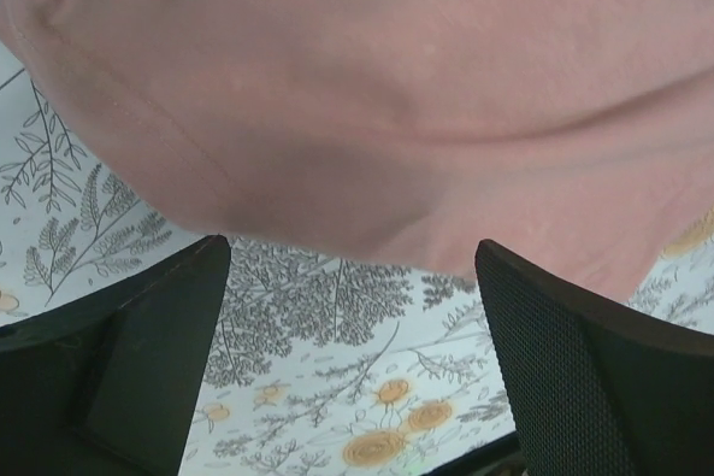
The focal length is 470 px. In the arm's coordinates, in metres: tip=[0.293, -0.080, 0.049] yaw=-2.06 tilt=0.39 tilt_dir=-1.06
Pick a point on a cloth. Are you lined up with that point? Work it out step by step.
Cloth: at (403, 81)
Where the gripper would land: (334, 203)
Offset right in the picture ≈ 0.023 m
Offset up in the picture ≈ 0.045 m
Picture right, in the arm's axes = (cos(yaw), sin(yaw)) = (cos(-2.06), sin(-2.06)) = (-0.470, -0.883)
Picture up, in the arm's axes = (-sin(yaw), cos(yaw)) = (0.883, -0.470)
Move = offset right · picture right + offset up · picture up = 0.023 · (-0.470, -0.883) + 0.045 · (0.883, -0.470) = (0.029, -0.041) m
Goal = tip + move = (0.293, -0.080) + (0.029, -0.041) = (0.322, -0.121) m
Length of the move = √(0.029² + (-0.041)²) = 0.050 m
Lined up (within 0.02 m)? 0.050 ≥ 0.02, so no
